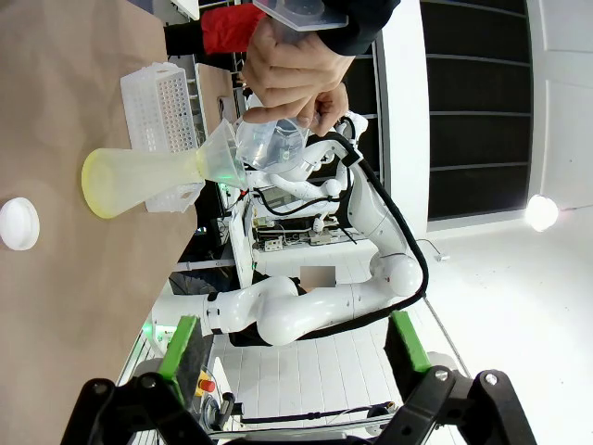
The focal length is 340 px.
(1) Check which of the spot at (x=427, y=40) and the spot at (x=446, y=181) is farther from the camera. Use a full sentence.
Solution: For the spot at (x=427, y=40) versus the spot at (x=446, y=181), the deeper object is the spot at (x=446, y=181).
(2) Order the spot at (x=539, y=139) and the spot at (x=55, y=71) by distance to the camera: which is closest? Use a full sentence.
Solution: In the comparison between the spot at (x=539, y=139) and the spot at (x=55, y=71), the closer to the camera is the spot at (x=55, y=71).
(3) Is it the spot at (x=218, y=144) or the spot at (x=449, y=15) that's closer to the camera? Use a full sentence.
Solution: Of the two, the spot at (x=218, y=144) and the spot at (x=449, y=15), the one nearest the camera is the spot at (x=218, y=144).
(4) How long would a straight line from the spot at (x=427, y=40) to the spot at (x=270, y=267) be? Use a full sentence.
Solution: The estimated distance from the spot at (x=270, y=267) to the spot at (x=427, y=40) is 12.9 feet.
(5) Along the viewing direction, how far away is the spot at (x=270, y=267)? Use a full sentence.
Solution: From the viewpoint of this photo, the spot at (x=270, y=267) is 15.2 feet away.
